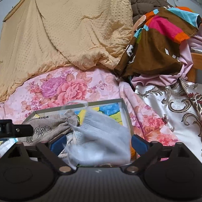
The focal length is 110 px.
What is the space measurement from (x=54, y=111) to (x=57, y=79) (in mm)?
197

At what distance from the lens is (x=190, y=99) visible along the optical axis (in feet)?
0.685

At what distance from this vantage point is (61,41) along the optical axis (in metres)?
0.643

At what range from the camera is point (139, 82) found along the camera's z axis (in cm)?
40.9

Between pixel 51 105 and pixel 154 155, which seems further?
pixel 51 105

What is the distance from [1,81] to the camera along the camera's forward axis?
608 mm

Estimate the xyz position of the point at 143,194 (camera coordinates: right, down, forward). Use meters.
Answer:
(0.018, 0.039, 0.035)

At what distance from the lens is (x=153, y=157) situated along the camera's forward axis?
0.212 feet

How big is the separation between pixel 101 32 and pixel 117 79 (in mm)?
391

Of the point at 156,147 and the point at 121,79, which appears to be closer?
the point at 156,147

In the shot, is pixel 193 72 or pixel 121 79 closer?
pixel 193 72

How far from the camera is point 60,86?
507 mm

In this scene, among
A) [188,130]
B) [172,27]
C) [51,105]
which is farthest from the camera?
[51,105]

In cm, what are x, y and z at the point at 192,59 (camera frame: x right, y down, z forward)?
(31.8, -15.2, 28.8)

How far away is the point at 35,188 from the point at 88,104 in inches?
13.77

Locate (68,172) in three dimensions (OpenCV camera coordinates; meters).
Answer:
(-0.017, 0.038, 0.051)

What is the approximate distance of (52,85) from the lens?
513 millimetres

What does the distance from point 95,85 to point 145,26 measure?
339mm

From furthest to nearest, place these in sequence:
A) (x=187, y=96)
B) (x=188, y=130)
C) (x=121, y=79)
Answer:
(x=121, y=79) > (x=187, y=96) > (x=188, y=130)

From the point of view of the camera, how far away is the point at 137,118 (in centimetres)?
27.3

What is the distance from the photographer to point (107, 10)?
0.580 meters

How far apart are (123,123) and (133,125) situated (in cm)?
3.9

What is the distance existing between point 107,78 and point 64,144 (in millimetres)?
447
